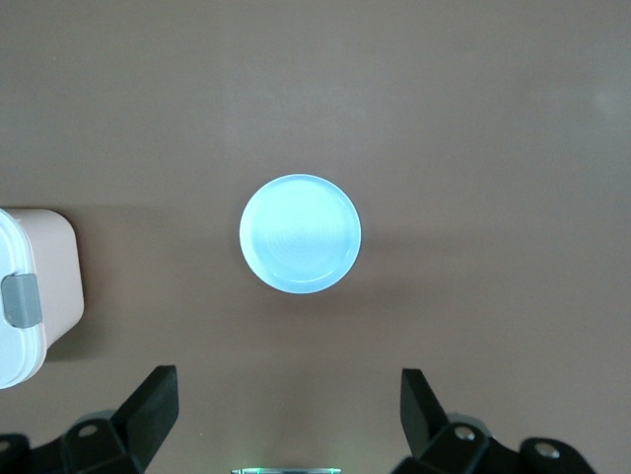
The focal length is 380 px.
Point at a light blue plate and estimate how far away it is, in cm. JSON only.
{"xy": [301, 231], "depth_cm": 59.6}
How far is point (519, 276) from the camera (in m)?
0.615
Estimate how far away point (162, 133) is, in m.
0.574
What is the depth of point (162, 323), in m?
0.629
